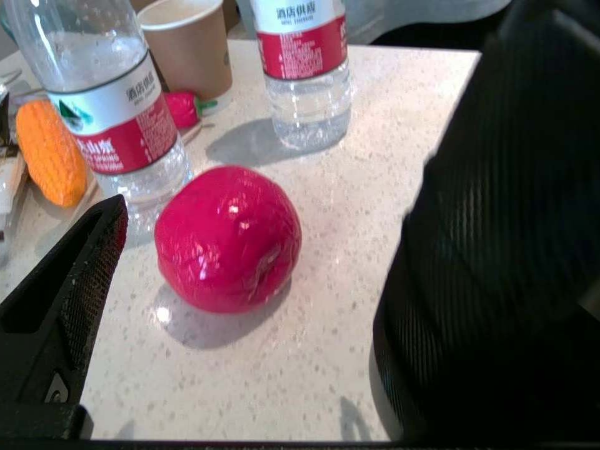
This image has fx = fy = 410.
> How far off is the paper cup near (x=187, y=49) from whoever took this picture? Use m.
0.347
> Is the red apple near (x=226, y=238) nearer to the camera than the toy corn near (x=51, y=152), or the other way round?
red apple
> Looking at the red apple near (x=226, y=238), how wide is it? Use m.
0.077
